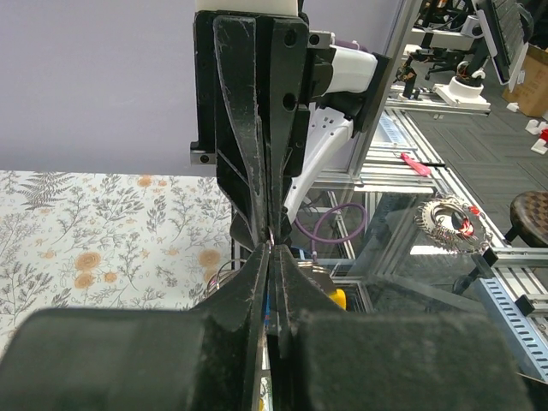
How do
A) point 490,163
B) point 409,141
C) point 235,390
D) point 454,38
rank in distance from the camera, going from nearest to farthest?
1. point 235,390
2. point 454,38
3. point 409,141
4. point 490,163

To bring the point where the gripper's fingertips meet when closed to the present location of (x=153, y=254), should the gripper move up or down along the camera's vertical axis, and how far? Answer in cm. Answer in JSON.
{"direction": "down", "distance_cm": 6.0}

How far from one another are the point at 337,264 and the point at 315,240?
6.1 cm

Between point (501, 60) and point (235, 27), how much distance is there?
59.8cm

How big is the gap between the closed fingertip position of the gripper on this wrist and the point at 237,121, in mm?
73

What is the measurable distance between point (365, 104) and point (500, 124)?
3614mm

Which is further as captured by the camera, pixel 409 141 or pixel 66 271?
pixel 409 141

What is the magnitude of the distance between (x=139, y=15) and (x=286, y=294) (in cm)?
66.3

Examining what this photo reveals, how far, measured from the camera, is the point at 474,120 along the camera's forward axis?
3343mm

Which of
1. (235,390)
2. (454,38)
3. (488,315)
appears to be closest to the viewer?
(235,390)

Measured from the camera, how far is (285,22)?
170mm

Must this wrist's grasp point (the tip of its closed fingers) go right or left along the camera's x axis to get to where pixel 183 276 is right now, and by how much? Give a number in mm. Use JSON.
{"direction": "left", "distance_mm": 152}

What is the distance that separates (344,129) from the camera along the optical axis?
1.719ft

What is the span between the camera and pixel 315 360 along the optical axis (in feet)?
0.101

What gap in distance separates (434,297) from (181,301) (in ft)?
1.446

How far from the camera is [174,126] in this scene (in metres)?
0.733

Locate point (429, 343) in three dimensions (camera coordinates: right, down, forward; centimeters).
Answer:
(1.5, 1.3, 3.2)

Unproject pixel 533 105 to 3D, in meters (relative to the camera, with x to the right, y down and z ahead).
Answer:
(2.701, -1.097, 3.459)

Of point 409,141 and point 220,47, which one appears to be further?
point 409,141

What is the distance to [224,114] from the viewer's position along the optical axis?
199 mm

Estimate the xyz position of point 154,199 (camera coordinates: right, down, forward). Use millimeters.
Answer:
(-253, -23, 690)

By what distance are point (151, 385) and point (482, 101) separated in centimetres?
145.2

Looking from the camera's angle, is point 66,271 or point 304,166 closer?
point 304,166

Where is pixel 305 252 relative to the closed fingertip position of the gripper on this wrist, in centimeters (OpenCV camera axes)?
(5.9, 6.2, 48.6)

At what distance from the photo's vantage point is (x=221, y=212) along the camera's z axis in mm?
685

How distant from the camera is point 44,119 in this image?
689 mm

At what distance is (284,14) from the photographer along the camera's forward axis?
183 mm
